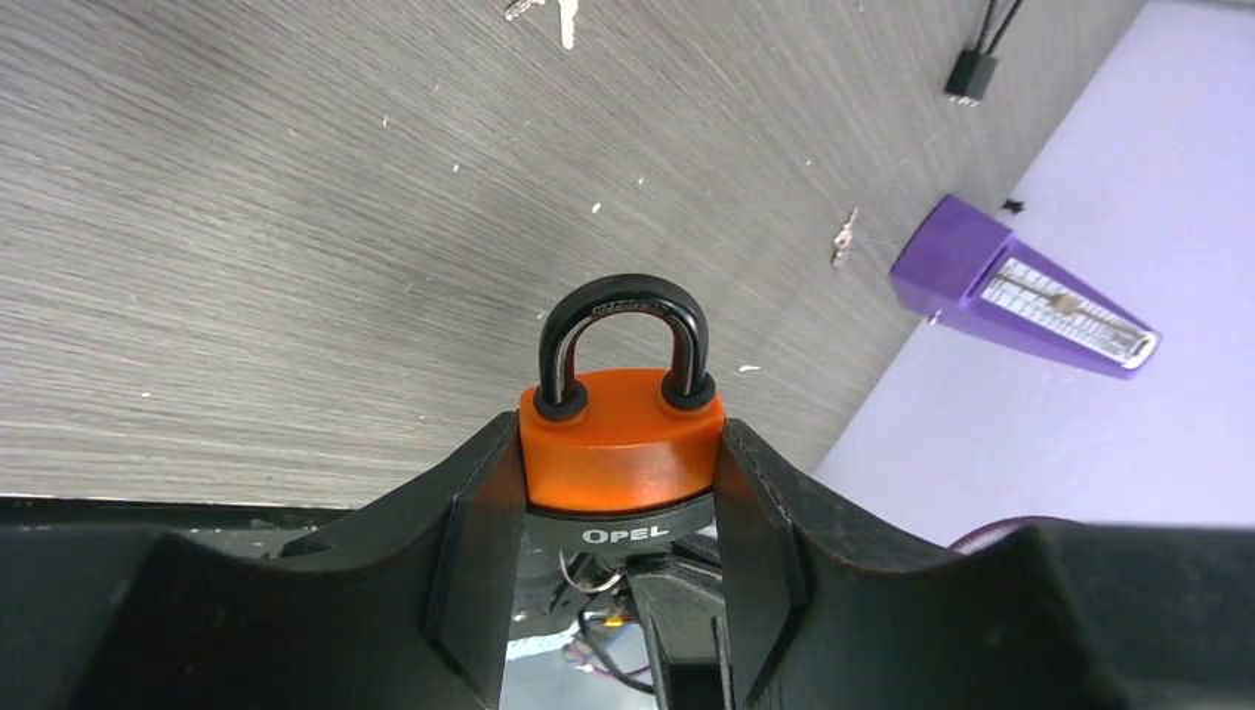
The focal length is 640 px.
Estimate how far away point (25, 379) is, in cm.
20.2
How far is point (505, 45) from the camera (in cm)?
24.7
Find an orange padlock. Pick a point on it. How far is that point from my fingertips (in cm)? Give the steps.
Where the fingertips would meet: at (614, 435), depth ~ 14.9 cm
Orange padlock: at (620, 428), depth ~ 13.2 cm
Ahead = object depth - fingertip depth = 13.2 - 14.9 = -1.7 cm
Right of the fingertips ~ 0.2 cm
Down from the fingertips ~ -0.3 cm
Distance = sqrt(ahead**2 + right**2 + down**2) = sqrt((-1.7)**2 + 0.2**2 + (-0.3)**2) = 1.7 cm
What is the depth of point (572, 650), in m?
0.559
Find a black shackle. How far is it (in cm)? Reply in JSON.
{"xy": [629, 292], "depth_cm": 11.2}
